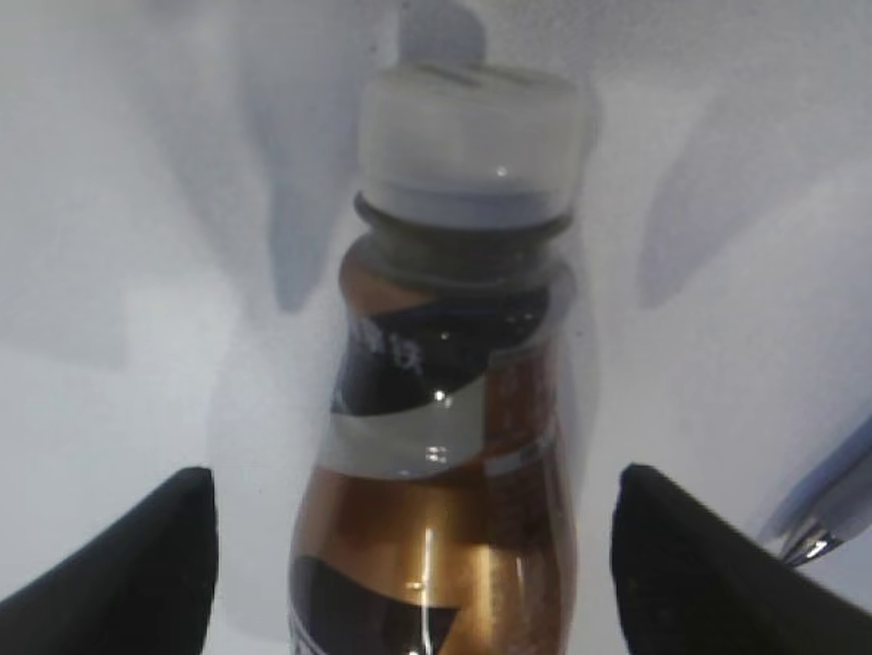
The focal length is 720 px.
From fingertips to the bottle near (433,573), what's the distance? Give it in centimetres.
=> 0.9 cm
